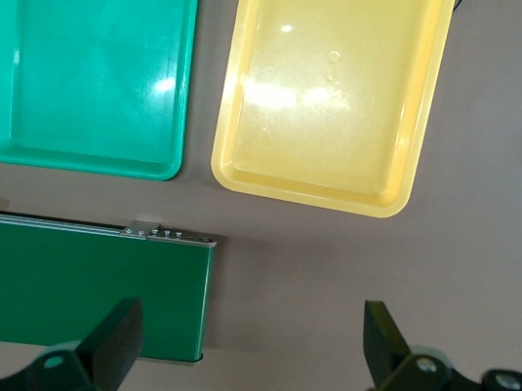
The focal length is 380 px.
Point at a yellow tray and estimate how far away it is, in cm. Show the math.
Position in the image: (342, 19)
Endpoints: (230, 53), (432, 91)
Apparent span = √((432 - 230)² + (91 - 53)²) = 206 px
Real span ≈ 26.1 cm
Depth = focal length · real span / apparent span = 380 · 26.1 / 206 = 48.1 cm
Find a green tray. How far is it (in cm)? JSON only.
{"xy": [91, 14], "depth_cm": 48.5}
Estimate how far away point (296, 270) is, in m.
0.534
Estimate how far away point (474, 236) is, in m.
0.538
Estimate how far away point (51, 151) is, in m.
0.499
